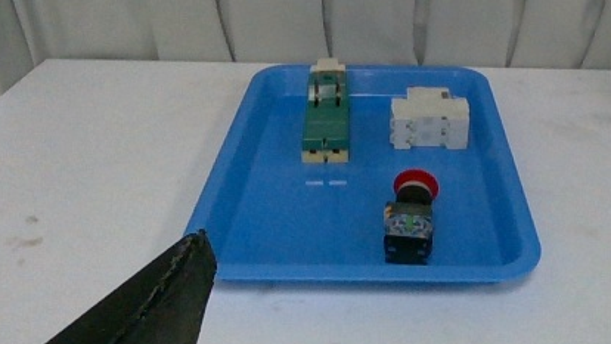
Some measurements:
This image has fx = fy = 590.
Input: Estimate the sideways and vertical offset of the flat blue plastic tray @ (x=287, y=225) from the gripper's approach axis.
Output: 92 mm to the left, 255 mm down
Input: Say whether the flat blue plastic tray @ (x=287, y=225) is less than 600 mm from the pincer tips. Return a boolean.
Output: true
